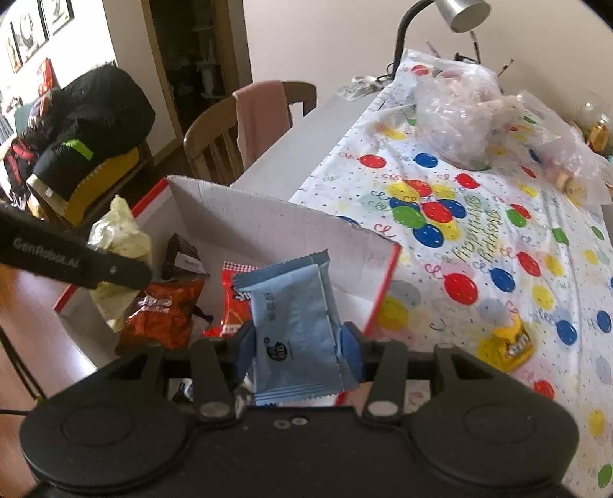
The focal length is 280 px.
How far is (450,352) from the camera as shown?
0.264 ft

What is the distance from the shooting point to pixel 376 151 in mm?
489

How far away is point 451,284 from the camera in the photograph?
322 millimetres

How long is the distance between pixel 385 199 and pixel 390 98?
405 millimetres

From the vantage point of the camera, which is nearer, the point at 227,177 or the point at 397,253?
the point at 397,253

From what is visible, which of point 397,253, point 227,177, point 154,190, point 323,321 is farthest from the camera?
point 227,177

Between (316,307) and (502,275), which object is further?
(502,275)

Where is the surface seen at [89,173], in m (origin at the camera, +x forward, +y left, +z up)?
(1.230, 1.186, 0.487)

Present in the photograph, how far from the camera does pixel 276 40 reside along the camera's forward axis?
854mm

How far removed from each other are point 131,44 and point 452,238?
2004 millimetres

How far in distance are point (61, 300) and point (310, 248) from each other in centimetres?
26.6

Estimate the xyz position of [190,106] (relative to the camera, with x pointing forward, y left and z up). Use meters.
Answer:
(2.540, 1.156, 1.618)

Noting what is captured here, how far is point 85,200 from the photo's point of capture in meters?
1.274

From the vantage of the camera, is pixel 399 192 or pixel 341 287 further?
pixel 399 192

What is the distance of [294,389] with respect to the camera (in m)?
0.125

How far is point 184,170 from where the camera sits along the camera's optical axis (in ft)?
5.810

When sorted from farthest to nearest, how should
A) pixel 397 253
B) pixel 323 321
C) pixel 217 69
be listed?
1. pixel 217 69
2. pixel 397 253
3. pixel 323 321

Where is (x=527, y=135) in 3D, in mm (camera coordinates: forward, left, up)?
(527, -610, 335)

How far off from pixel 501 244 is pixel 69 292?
1.823 ft

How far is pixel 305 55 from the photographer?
867 mm

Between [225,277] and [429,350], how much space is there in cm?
22.9

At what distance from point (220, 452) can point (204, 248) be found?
0.350 metres

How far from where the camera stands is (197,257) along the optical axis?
334 millimetres
